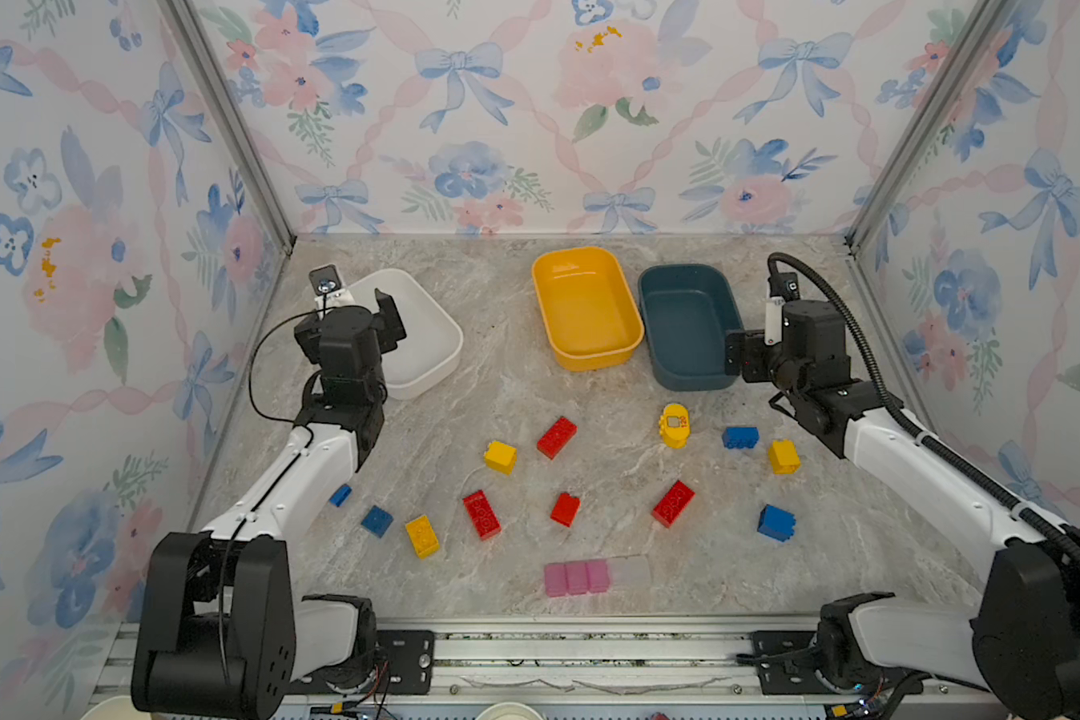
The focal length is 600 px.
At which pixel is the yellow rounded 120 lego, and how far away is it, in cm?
(675, 417), 94.5 cm
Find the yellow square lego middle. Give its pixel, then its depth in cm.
(499, 456), 90.9 cm
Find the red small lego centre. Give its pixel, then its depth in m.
(566, 506), 0.881 m
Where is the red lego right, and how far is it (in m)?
(679, 493), 0.880 m
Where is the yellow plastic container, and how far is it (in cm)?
(586, 303), 116.7 cm
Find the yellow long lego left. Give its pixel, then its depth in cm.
(421, 528), 84.8 cm
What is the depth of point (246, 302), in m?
1.140
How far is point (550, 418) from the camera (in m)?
0.976
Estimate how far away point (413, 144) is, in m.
1.099
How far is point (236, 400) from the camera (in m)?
1.051
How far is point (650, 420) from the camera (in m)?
0.973
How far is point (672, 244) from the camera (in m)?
1.226
